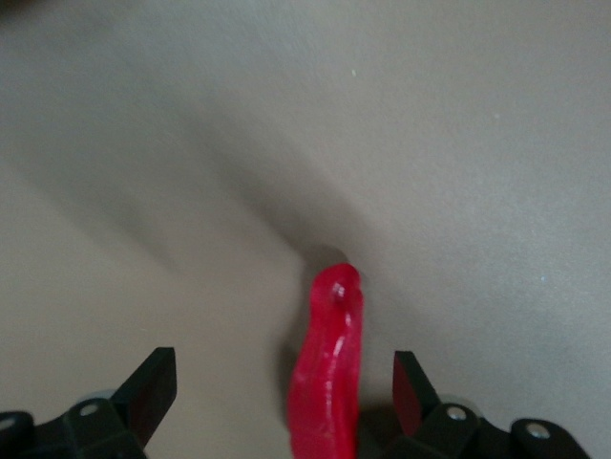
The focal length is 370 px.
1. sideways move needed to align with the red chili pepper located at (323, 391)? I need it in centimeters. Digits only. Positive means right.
1.8
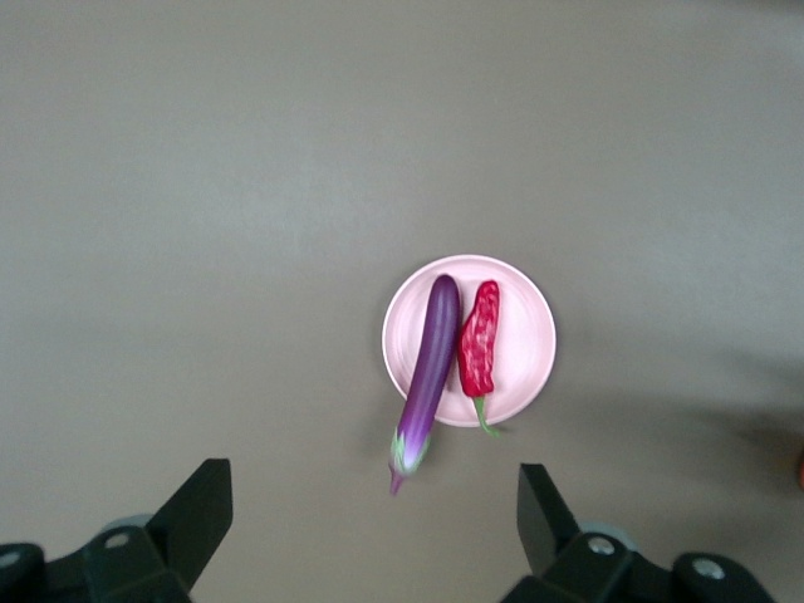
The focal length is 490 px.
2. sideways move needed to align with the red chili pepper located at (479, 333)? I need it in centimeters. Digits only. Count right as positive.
9.0
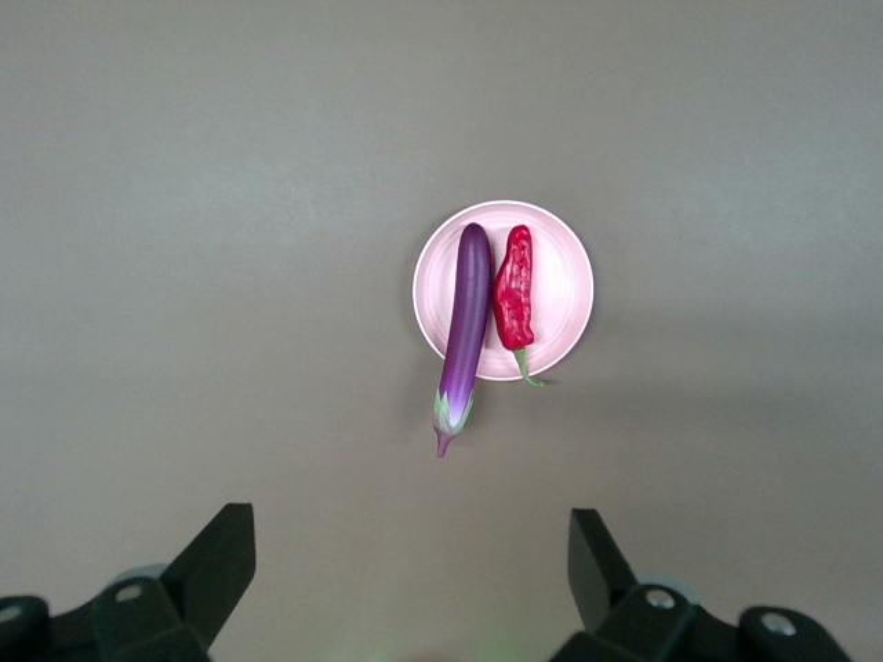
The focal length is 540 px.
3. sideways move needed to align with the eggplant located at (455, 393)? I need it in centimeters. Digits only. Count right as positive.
2.0
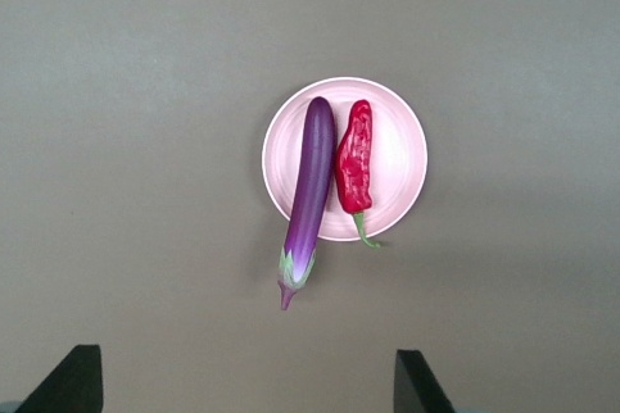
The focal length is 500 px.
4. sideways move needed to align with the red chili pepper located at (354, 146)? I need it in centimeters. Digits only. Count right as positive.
9.6
